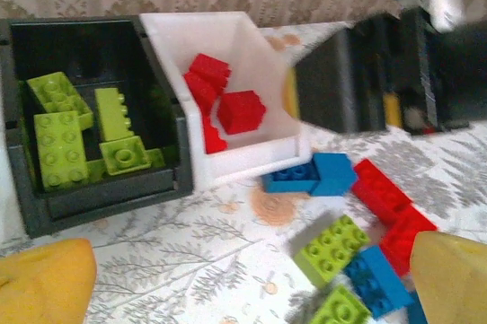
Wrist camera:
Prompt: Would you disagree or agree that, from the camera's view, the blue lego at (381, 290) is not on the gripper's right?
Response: disagree

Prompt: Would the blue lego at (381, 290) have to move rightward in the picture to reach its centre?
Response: no

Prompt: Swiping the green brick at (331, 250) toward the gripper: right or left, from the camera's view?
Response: left

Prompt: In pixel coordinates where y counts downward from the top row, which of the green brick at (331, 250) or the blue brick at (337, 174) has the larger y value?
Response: the green brick

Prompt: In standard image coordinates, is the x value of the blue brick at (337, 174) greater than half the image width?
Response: yes

